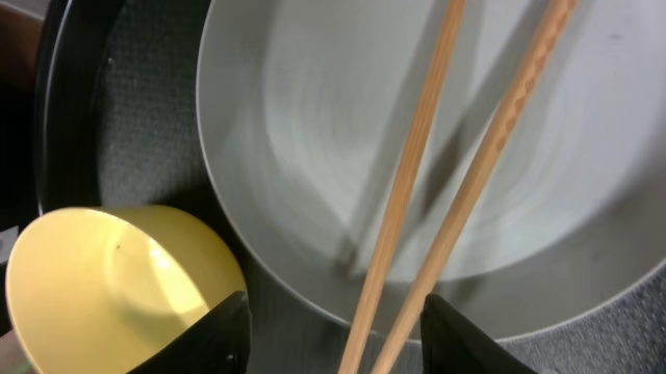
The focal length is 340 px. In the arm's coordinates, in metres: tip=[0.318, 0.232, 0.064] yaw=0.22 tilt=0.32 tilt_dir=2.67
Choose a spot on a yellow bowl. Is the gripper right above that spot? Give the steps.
Yellow bowl: at (121, 273)
Where the gripper would land: (367, 228)
Gap right in the image ≈ -0.145 m
Gap up in the image ≈ -0.041 m
Image right, in the arm's axes = (cos(yaw), sin(yaw)) = (cos(0.22), sin(0.22)) = (0.976, 0.218)
Image up, in the arm's axes = (-sin(yaw), cos(yaw)) = (-0.218, 0.976)
Move = gap right × image right + gap up × image up = -0.145 × (0.976, 0.218) + (-0.041) × (-0.218, 0.976) = (-0.133, -0.072) m
New position = tip + move = (0.318, 0.232) + (-0.133, -0.072) = (0.185, 0.160) m
Length of the move = √((-0.133)² + (-0.072)²) = 0.151 m
Lined up (within 0.02 m)? 0.151 ≥ 0.02, so no
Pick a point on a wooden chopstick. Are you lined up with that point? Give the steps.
Wooden chopstick: at (552, 27)
Where the gripper would land: (367, 228)
Gap right in the image ≈ 0.065 m
Gap up in the image ≈ 0.086 m
Image right, in the arm's axes = (cos(yaw), sin(yaw)) = (cos(0.22), sin(0.22)) = (0.976, 0.218)
Image up, in the arm's axes = (-sin(yaw), cos(yaw)) = (-0.218, 0.976)
Move = gap right × image right + gap up × image up = 0.065 × (0.976, 0.218) + 0.086 × (-0.218, 0.976) = (0.045, 0.098) m
New position = tip + move = (0.318, 0.232) + (0.045, 0.098) = (0.363, 0.330) m
Length of the move = √(0.045² + 0.098²) = 0.108 m
Lined up (within 0.02 m)? 0.108 ≥ 0.02, so no
